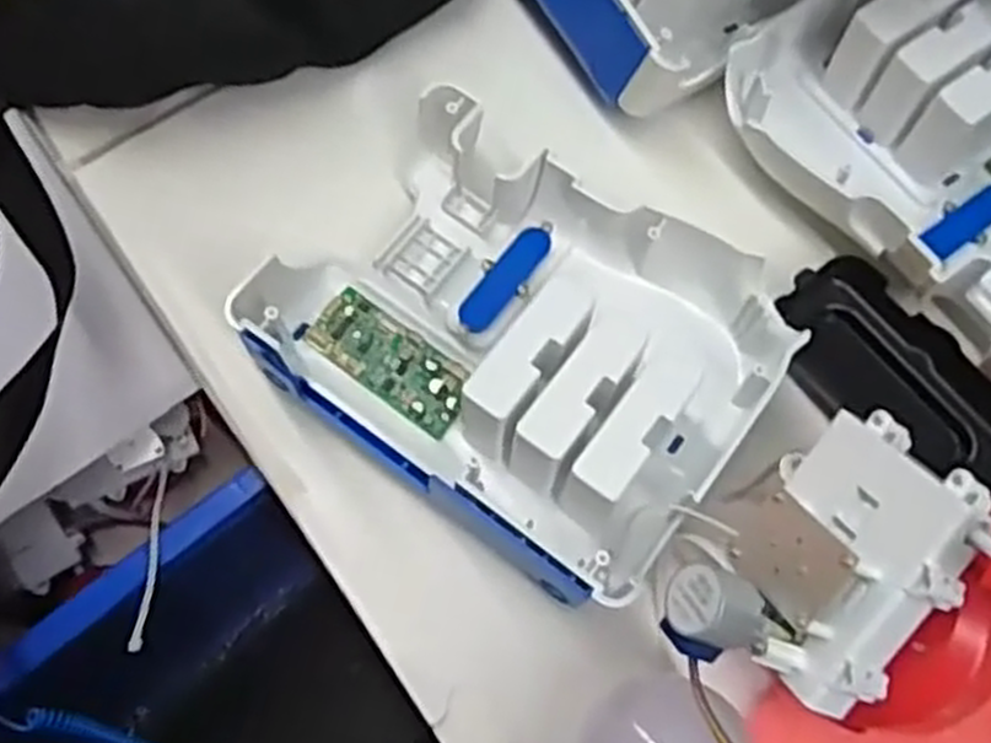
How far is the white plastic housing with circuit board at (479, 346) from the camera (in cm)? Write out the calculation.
Edges: (251, 275), (647, 577)
Physical size ≈ 19.3 cm
Size in the image = √((647 - 251)² + (577 - 275)²) = 498 px
Focal length ≈ 980 px
Distance = focal length × physical size / size in the image = 980 × 19.3 / 498 = 38.0 cm
